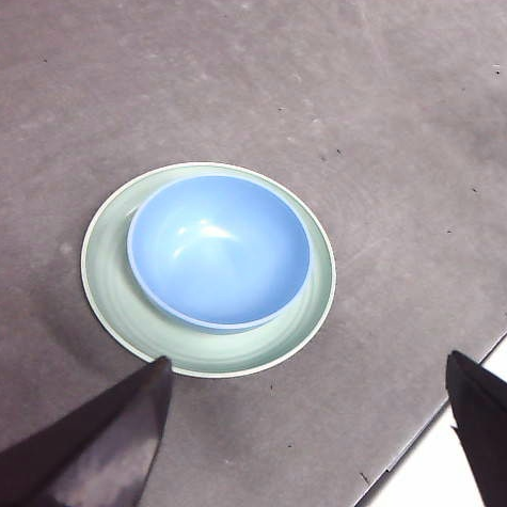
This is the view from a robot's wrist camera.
For the gripper to line itself up with the blue bowl located at column 219, row 248, does it need to move left or right?
Left
Is the green plate located at column 145, row 330 offset to the left relative to the end effector? (yes/no)
Yes
If the robot picked up the green plate located at column 145, row 330 and carried it over to the blue bowl located at column 219, row 248, would it move up or down in the image?
Up
So if the arm pushes the gripper 5 inches forward, do the fingertips end up past the green plate located at column 145, row 330 or not? (yes/no)
No
